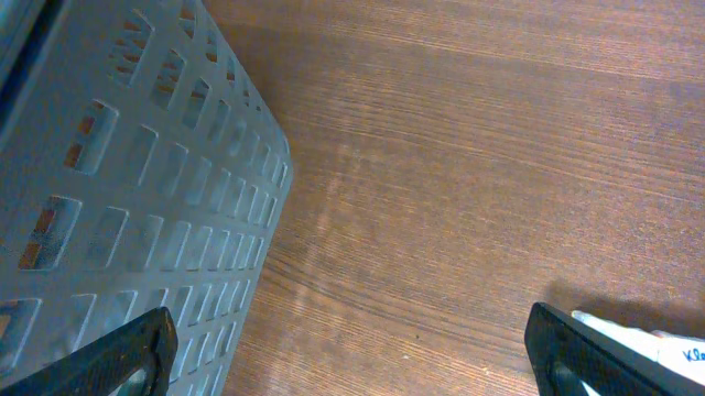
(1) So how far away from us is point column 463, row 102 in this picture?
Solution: 13.8 inches
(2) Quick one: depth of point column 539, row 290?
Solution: 11.8 inches
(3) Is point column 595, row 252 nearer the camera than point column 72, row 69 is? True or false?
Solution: false
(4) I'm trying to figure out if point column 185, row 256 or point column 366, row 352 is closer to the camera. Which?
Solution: point column 185, row 256
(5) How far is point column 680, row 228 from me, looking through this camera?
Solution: 11.3 inches
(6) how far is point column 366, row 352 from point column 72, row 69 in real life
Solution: 11.5 inches
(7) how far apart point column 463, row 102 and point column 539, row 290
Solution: 7.3 inches
